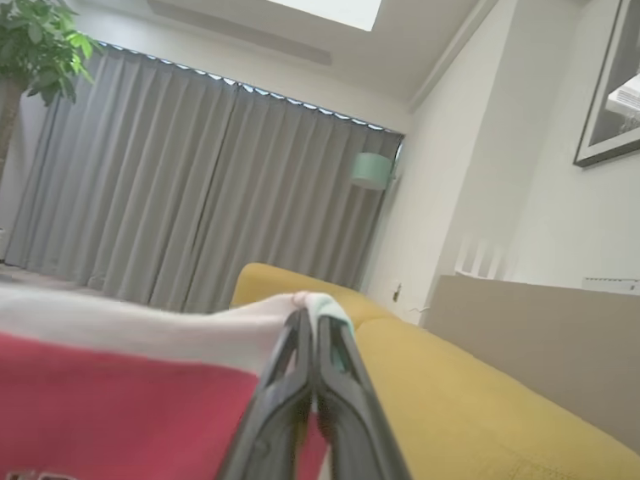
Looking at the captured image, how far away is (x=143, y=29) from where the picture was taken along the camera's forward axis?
3649 millimetres

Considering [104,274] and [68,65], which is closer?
[68,65]

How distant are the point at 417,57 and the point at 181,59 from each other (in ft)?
6.379

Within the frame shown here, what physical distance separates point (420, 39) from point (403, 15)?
24.2cm

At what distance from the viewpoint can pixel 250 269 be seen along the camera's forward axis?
2.850m

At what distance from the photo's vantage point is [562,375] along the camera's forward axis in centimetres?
80.2

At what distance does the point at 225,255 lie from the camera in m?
3.649

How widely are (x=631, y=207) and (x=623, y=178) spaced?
122 millimetres

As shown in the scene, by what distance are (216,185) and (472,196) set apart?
8.081 feet

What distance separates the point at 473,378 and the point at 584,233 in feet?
2.873

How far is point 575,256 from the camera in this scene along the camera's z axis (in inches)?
52.31

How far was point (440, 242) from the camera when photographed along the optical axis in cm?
180.6

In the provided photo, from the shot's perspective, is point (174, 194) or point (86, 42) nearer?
point (86, 42)

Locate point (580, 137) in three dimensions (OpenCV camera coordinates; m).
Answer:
(0.890, -0.347, 1.481)

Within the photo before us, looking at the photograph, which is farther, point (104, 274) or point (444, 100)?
point (104, 274)

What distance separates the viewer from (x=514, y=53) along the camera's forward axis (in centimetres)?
182.8

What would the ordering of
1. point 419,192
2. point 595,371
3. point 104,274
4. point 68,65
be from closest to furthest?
point 595,371 < point 419,192 < point 68,65 < point 104,274

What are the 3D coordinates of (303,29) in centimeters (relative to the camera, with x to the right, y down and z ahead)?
(-12.5, -150.9, 318.8)

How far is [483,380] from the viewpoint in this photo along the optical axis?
692mm

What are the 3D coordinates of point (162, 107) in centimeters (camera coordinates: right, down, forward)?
(-135.3, -112.8, 369.1)

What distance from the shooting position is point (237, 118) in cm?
372.6

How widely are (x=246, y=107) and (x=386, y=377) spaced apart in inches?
129.54

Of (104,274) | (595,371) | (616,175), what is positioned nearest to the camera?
(595,371)
